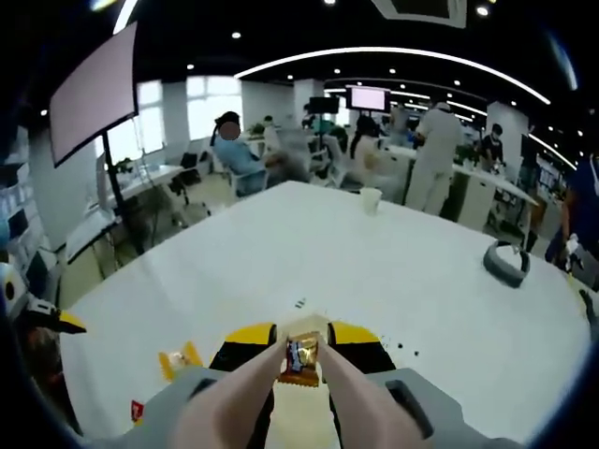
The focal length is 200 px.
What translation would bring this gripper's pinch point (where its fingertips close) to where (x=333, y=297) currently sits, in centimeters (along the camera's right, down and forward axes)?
(4.7, 7.2, 23.6)

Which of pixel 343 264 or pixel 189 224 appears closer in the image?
pixel 343 264

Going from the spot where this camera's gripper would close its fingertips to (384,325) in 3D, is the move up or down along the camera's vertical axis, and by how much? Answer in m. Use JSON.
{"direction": "down", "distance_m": 0.109}

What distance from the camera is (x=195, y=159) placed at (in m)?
1.966

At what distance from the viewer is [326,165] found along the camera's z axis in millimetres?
2272

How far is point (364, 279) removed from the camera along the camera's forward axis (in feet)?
1.324

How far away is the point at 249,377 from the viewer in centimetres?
5.2

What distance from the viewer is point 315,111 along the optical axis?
3.247m

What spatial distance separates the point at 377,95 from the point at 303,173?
1534 mm

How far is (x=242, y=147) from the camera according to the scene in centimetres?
156.0

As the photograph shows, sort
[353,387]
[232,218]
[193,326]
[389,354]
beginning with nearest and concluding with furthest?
[353,387] → [389,354] → [193,326] → [232,218]

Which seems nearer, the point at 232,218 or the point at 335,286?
the point at 335,286

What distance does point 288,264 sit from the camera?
453 mm

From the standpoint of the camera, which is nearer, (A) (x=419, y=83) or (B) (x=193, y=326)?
(B) (x=193, y=326)

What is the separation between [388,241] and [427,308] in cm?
23.8

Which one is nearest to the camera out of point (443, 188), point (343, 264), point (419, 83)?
point (343, 264)

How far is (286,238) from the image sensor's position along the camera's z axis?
0.543 m

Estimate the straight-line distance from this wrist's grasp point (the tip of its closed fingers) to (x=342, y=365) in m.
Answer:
0.067

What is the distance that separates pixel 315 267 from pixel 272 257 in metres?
0.108

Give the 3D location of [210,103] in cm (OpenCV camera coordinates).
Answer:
(-234.4, -324.4, 382.2)

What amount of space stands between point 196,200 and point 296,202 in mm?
2778

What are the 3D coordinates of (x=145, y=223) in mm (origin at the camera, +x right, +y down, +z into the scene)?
(-2090, -116, 2020)

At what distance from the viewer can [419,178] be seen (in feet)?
5.747

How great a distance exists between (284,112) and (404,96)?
3920 mm

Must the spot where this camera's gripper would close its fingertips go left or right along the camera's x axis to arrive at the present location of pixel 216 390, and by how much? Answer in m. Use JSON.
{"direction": "left", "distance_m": 0.037}

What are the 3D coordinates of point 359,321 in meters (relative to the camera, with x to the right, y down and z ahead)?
(0.100, 0.158, 0.315)

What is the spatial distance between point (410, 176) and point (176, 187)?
276.3 cm
